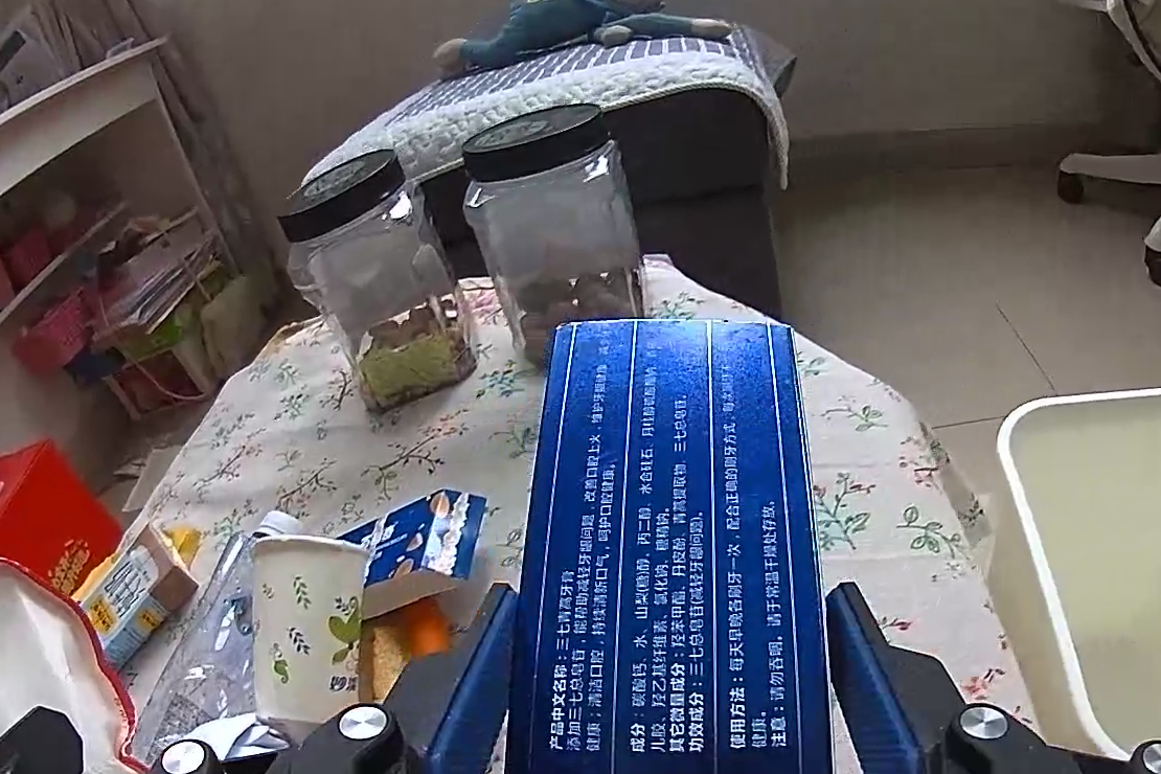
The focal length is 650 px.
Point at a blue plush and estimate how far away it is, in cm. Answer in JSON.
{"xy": [611, 8], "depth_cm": 78.8}
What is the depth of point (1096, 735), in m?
0.193
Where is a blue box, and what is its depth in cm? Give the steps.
Pixel: (668, 575)
Edges: (519, 627), (823, 627)
Apparent size = 823 - 519 = 304 px
Physical size ≈ 5.1 cm
Distance from the camera = focal length × physical size / apparent size = 650 × 5.1 / 304 = 10.9 cm
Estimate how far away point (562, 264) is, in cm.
38.1
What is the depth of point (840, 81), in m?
1.098
